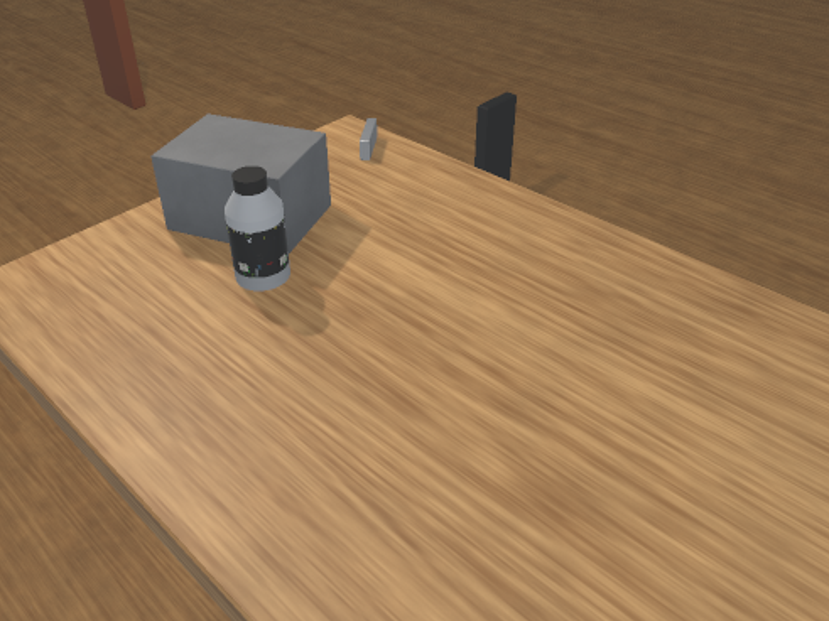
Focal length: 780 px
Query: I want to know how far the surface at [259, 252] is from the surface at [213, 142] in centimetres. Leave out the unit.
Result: 14.9
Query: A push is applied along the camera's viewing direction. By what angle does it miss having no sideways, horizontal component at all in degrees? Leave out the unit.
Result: 51
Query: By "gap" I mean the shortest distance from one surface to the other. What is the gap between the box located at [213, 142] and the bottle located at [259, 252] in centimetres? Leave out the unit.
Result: 0.8
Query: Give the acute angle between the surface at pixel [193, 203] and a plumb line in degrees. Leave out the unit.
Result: 0
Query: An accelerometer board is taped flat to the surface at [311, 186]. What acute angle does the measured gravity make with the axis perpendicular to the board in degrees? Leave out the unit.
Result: 90
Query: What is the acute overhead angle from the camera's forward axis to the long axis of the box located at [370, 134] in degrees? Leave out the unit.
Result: 6
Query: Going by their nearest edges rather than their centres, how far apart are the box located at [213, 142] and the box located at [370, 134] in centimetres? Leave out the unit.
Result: 10.5
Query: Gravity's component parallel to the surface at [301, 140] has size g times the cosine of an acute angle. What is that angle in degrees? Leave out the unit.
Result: 89
